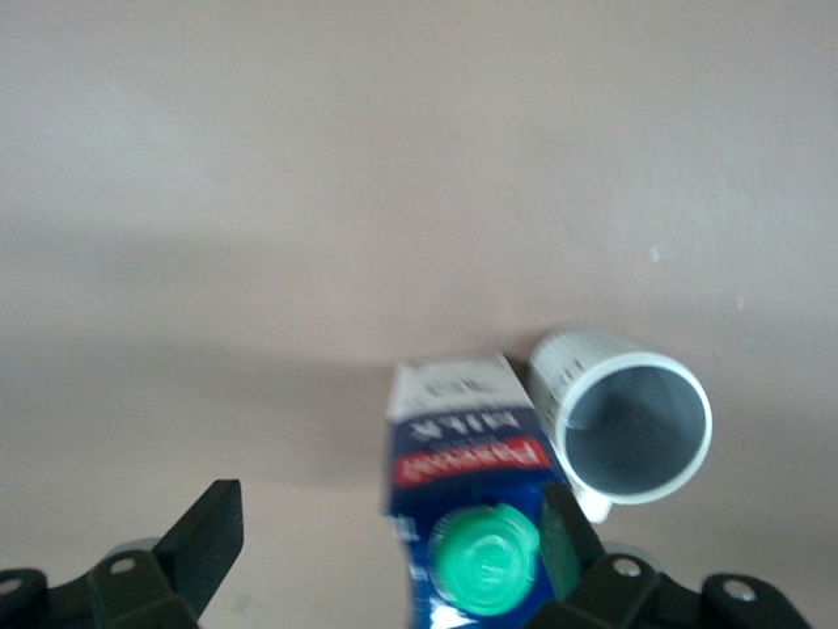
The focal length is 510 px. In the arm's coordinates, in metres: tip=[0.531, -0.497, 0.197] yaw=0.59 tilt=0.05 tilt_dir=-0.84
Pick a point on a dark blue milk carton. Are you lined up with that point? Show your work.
Dark blue milk carton: at (461, 461)
Spot straight below the gripper: (403, 401)
Gap right in the image ≈ 0.027 m
Gap up in the image ≈ -0.007 m
Image right, in the arm's axes = (cos(yaw), sin(yaw)) = (cos(0.59), sin(0.59)) = (0.831, 0.556)
Image up, in the arm's axes = (-sin(yaw), cos(yaw)) = (-0.556, 0.831)
Move = gap right × image right + gap up × image up = 0.027 × (0.831, 0.556) + (-0.007) × (-0.556, 0.831) = (0.026, 0.009) m
Target = tip + move = (0.531, -0.497) + (0.026, 0.009) = (0.557, -0.488) m
Distance to move = √(0.026² + 0.009²) = 0.028 m
Lined up (within 0.02 m)? 0.028 ≥ 0.02, so no
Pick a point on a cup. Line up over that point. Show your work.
Cup: at (626, 413)
Spot straight below the gripper: (403, 401)
Gap right in the image ≈ 0.145 m
Gap up in the image ≈ -0.026 m
Image right, in the arm's axes = (cos(yaw), sin(yaw)) = (cos(0.59), sin(0.59)) = (0.831, 0.556)
Image up, in the arm's axes = (-sin(yaw), cos(yaw)) = (-0.556, 0.831)
Move = gap right × image right + gap up × image up = 0.145 × (0.831, 0.556) + (-0.026) × (-0.556, 0.831) = (0.135, 0.059) m
Target = tip + move = (0.531, -0.497) + (0.135, 0.059) = (0.666, -0.438) m
Distance to move = √(0.135² + 0.059²) = 0.147 m
Already lined up (within 0.02 m)? 0.147 ≥ 0.02, so no
